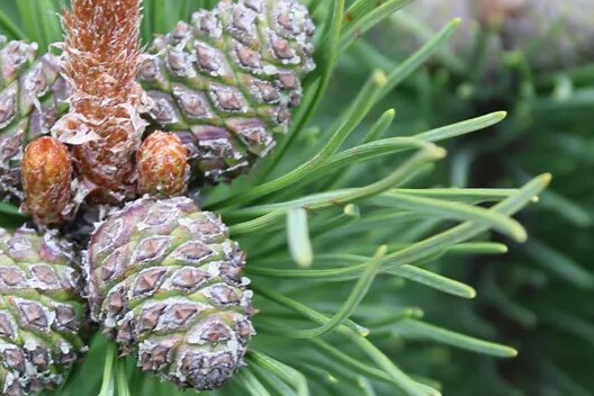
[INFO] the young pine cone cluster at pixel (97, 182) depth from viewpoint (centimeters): 28.0
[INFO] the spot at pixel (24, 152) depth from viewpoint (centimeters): 27.6
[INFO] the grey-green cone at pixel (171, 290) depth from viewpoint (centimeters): 26.2
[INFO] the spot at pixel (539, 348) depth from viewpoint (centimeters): 38.3
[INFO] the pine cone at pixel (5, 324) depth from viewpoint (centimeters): 26.4
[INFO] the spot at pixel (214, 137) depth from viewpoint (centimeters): 27.7
